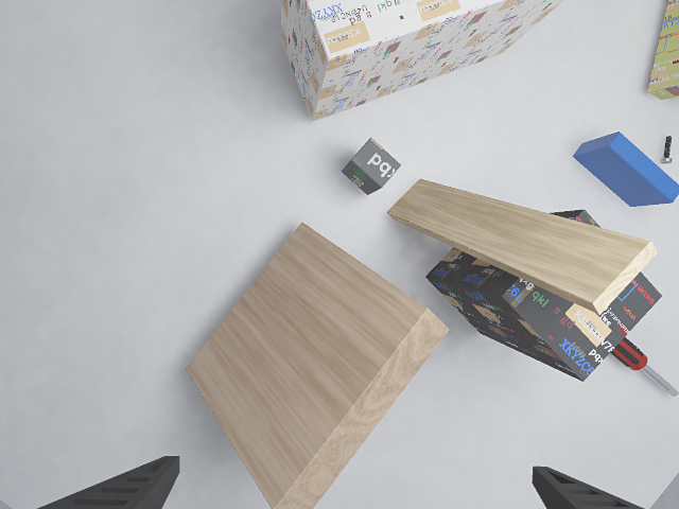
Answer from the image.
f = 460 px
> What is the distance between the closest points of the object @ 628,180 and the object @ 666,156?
3.5 cm
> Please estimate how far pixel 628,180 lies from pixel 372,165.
23.6 cm
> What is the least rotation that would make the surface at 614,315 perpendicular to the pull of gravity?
0 deg
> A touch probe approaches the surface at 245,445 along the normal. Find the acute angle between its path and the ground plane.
40 deg
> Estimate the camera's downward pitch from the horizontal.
83 deg
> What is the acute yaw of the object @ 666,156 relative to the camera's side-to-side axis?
83 deg
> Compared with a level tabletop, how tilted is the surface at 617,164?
90 deg
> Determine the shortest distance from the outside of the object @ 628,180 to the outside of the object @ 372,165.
18.0 cm
